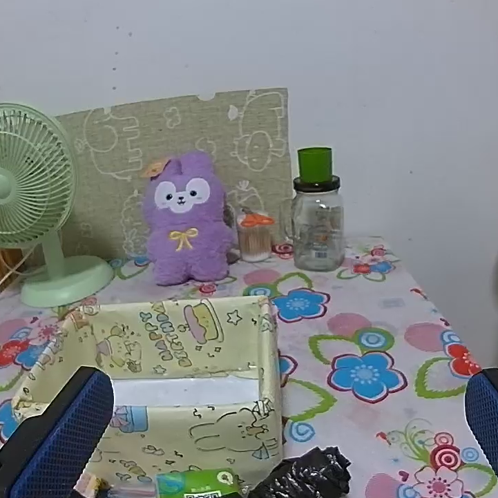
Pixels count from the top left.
| object width the purple plush toy seen at 189,242 (millimetres) | 123 |
| spatial distance the pale yellow cartoon-print fabric box seen at 193,370 to the green desk fan seen at 9,168 (millimetres) | 366 |
